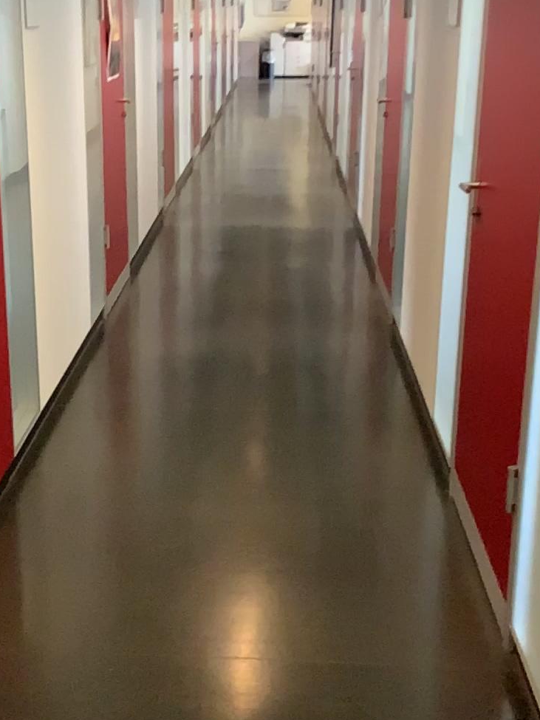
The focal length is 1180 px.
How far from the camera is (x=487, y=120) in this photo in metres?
3.57

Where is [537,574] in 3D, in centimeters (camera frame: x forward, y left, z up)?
(271, -60, -49)

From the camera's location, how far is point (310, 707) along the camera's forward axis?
108 inches

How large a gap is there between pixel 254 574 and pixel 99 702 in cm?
75

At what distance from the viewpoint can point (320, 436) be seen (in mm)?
4434

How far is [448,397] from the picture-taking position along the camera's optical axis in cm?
409

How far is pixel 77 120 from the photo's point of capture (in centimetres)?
489

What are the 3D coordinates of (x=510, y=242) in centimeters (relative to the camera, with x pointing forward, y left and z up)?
(333, -67, 33)

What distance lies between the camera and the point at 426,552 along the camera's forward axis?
139 inches

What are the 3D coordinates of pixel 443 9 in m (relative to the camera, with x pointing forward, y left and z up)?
(4.38, -0.63, 1.28)

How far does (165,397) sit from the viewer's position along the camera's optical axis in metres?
4.81

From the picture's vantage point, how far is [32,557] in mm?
3419

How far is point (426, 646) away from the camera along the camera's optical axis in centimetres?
301
